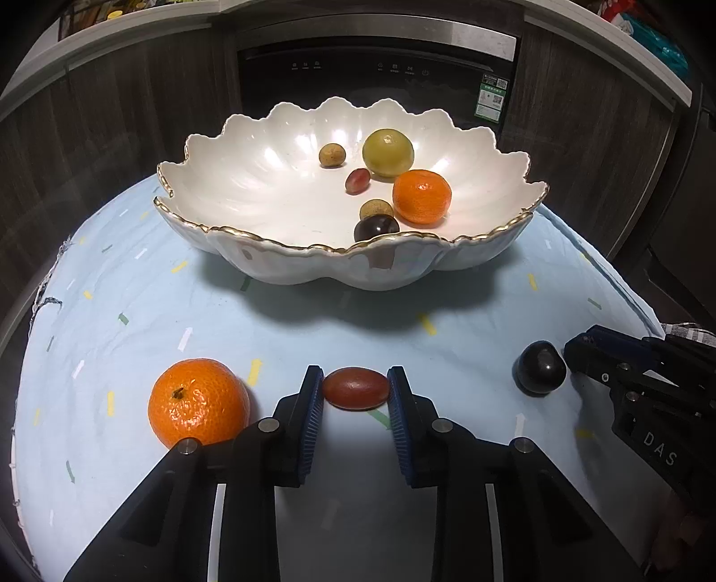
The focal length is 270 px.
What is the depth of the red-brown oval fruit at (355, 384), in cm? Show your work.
Actual size ≈ 2.0 cm
Edge pixels: (355, 366), (355, 411)
Apparent size = 411 - 366 = 45 px
Distance = focal length · actual size / apparent size = 270 · 2.0 / 45 = 12.0 cm
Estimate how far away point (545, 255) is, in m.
0.189
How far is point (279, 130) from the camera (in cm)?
24.5
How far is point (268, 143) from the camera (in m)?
0.240
